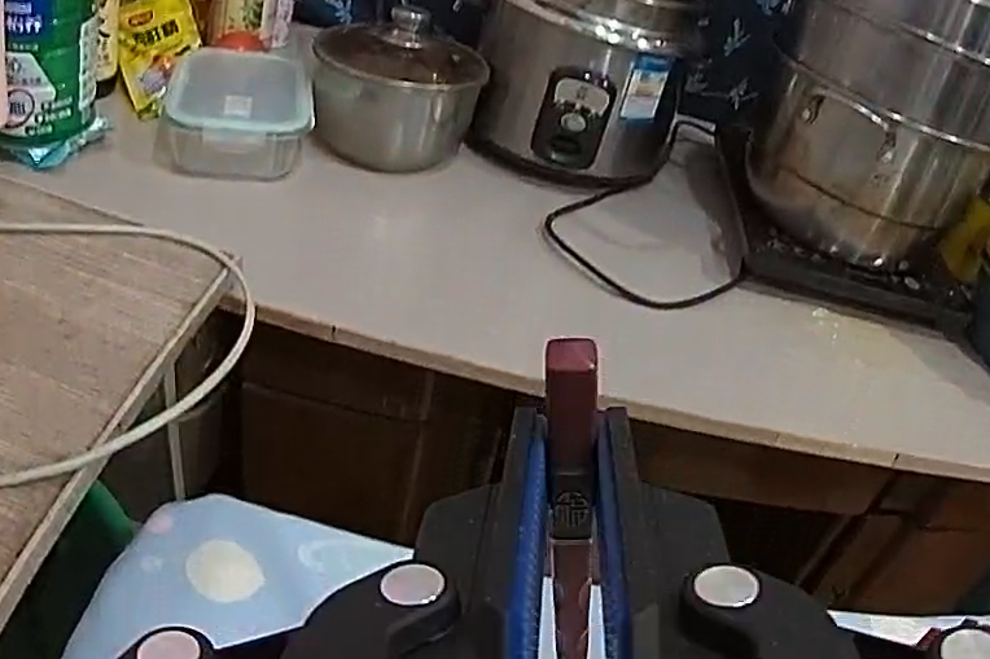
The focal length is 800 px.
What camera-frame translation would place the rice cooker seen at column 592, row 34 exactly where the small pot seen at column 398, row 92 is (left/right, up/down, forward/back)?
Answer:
7.5 in to the left, 2.6 in down and 1.7 in back
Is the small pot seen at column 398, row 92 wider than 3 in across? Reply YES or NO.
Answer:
YES
